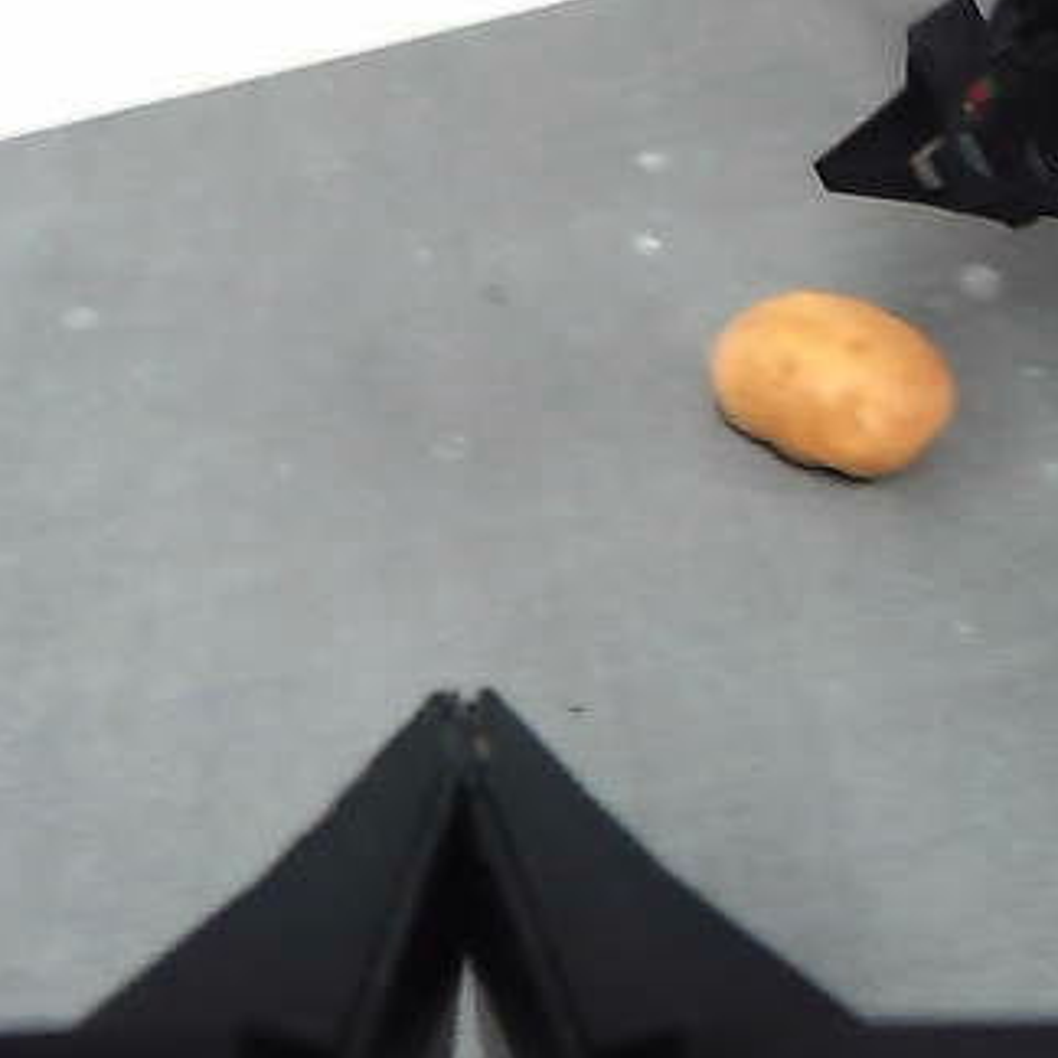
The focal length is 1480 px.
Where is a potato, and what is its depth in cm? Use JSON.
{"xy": [824, 373], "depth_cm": 52.9}
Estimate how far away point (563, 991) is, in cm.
8.2
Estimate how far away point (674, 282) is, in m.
0.667
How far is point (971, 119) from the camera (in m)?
0.466
